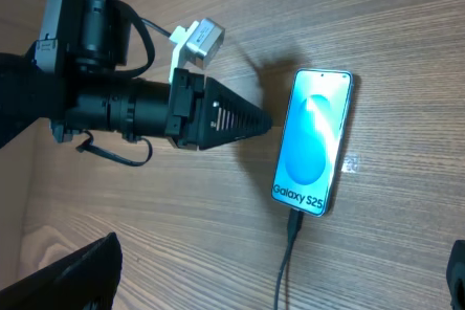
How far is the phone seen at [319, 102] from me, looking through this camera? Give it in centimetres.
35.0
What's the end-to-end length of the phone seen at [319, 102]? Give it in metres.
0.144
